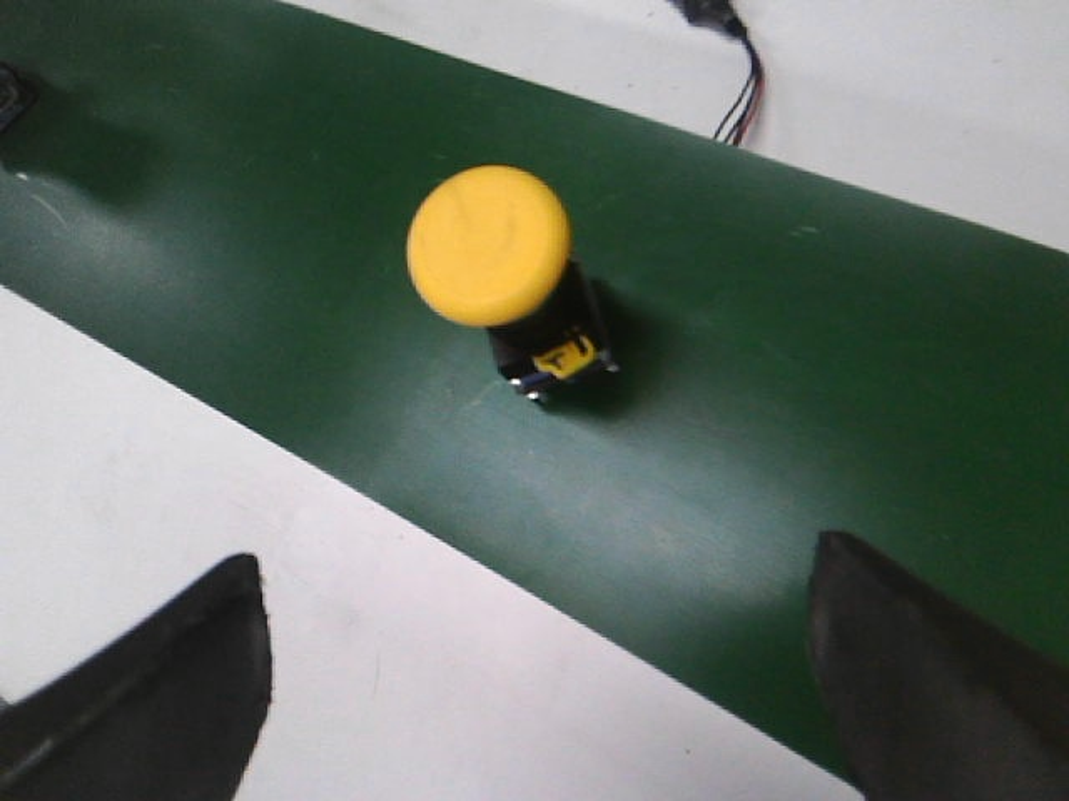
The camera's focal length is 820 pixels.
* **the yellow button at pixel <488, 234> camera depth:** 169 millimeters
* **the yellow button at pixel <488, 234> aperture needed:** 35 millimeters
